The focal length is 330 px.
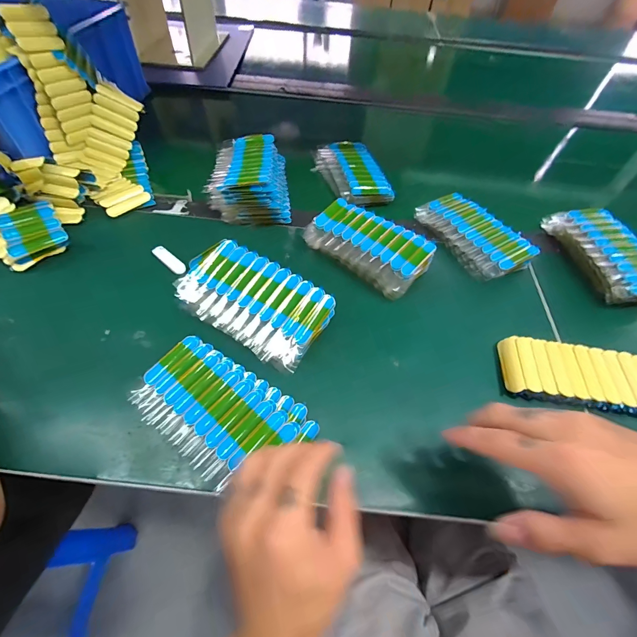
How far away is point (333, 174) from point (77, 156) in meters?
0.40

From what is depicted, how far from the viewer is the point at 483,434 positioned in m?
0.23

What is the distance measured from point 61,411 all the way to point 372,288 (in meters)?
0.39

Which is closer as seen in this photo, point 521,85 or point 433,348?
point 433,348

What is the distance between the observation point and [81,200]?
0.46m

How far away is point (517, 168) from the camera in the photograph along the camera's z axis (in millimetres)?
1823

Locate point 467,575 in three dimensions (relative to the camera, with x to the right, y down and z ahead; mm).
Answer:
(189, 325, 416)

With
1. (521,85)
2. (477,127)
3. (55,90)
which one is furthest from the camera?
(477,127)

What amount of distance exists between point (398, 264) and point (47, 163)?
486mm

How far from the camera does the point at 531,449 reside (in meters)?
0.20

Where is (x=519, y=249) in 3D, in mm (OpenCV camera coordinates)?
(268, -93, 438)

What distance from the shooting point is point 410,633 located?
0.37 meters

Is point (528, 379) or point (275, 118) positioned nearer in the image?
point (528, 379)

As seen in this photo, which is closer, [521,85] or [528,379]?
[528,379]

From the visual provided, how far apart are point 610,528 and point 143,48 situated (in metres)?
1.21

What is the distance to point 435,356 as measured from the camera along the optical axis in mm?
376

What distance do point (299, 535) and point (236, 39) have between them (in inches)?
50.32

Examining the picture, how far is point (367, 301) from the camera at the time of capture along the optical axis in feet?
1.34

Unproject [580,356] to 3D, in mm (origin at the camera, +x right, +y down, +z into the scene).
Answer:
(280, 41, 351)

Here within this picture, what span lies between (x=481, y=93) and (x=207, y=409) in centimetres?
225.3

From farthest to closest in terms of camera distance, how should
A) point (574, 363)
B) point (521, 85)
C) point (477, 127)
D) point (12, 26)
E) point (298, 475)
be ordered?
point (477, 127) → point (521, 85) → point (12, 26) → point (574, 363) → point (298, 475)

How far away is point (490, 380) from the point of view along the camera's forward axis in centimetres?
35.3

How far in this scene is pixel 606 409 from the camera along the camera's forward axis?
0.34m
